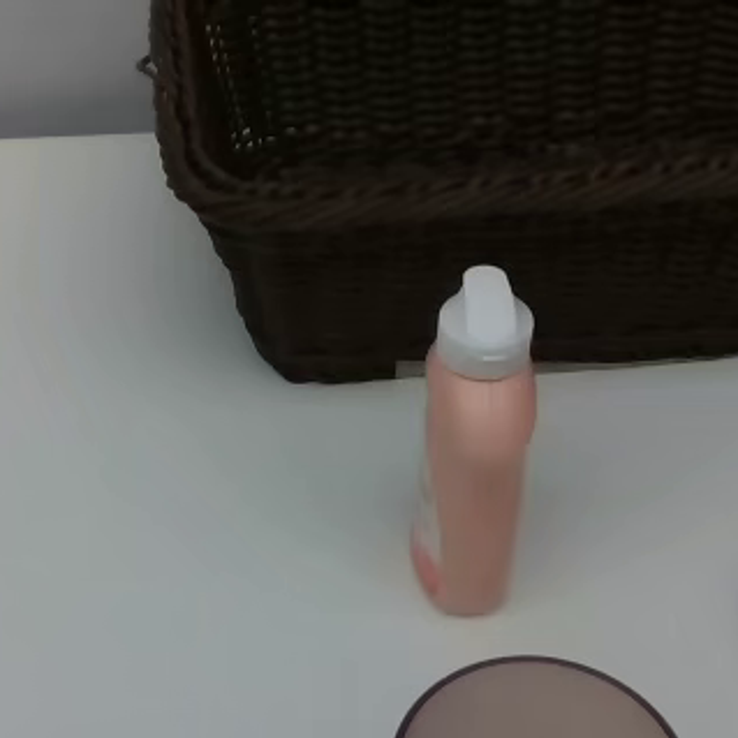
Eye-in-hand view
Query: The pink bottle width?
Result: For the pink bottle, the width is 1.2 inches.
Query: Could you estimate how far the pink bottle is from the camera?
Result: The range from the camera to the pink bottle is 16.1 inches.
